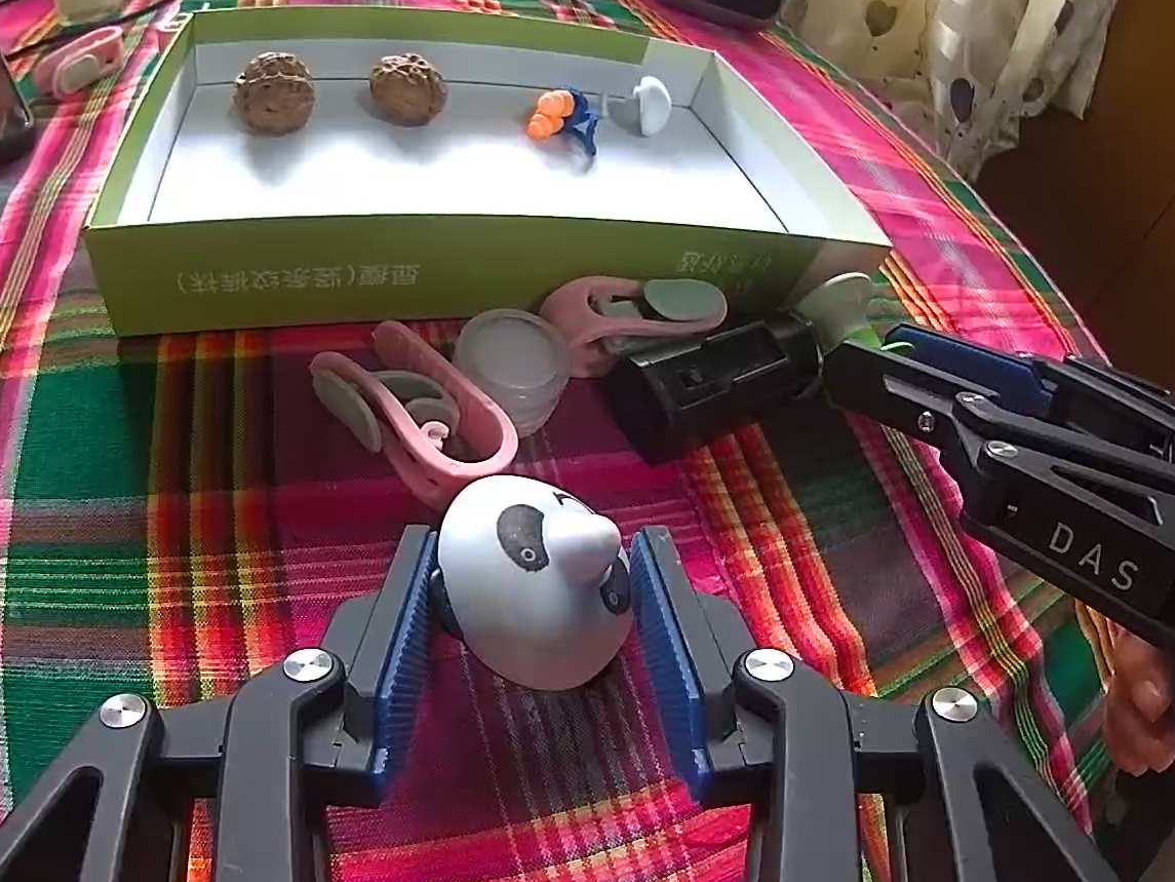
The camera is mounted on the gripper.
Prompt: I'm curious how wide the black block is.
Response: 2.5 cm or so.

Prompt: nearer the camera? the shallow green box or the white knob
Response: The shallow green box is closest.

